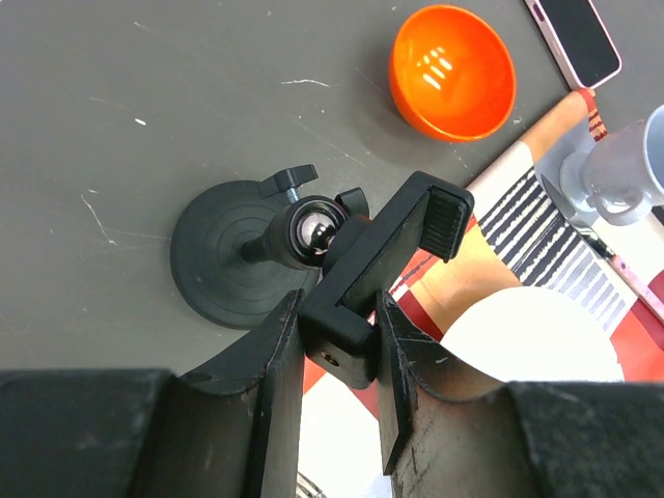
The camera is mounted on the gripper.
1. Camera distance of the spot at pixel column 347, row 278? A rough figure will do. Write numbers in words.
five inches
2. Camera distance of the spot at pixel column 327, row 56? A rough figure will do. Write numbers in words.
fourteen inches
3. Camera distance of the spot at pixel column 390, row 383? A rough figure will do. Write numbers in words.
three inches
